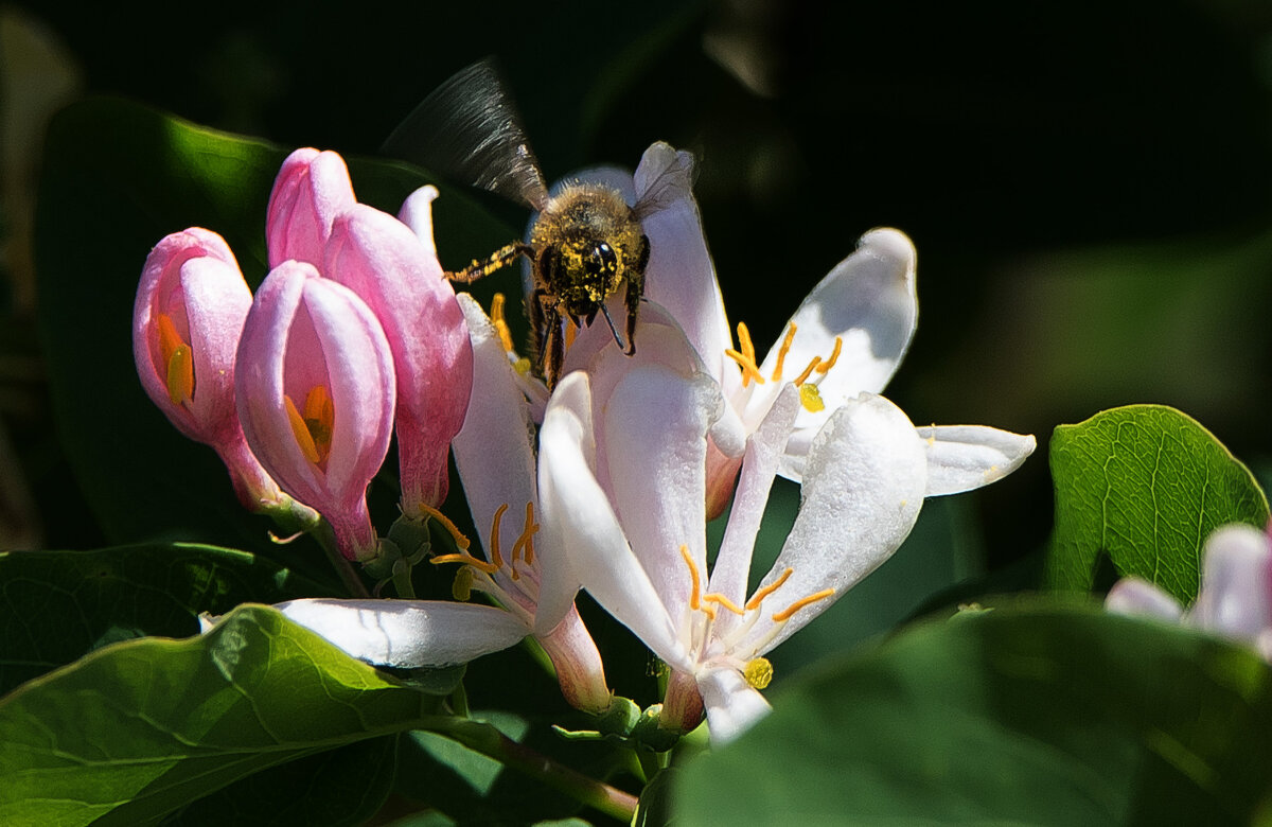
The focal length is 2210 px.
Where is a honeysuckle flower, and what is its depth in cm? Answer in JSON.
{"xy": [810, 341], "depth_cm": 10.9}
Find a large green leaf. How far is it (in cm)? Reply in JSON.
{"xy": [96, 291], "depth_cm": 11.2}
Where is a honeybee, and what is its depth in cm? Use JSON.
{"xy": [562, 222], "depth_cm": 9.9}
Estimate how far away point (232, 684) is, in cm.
8.4
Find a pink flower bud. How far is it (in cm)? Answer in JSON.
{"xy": [409, 339], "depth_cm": 9.1}
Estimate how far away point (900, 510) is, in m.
0.09
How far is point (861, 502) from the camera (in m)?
0.09
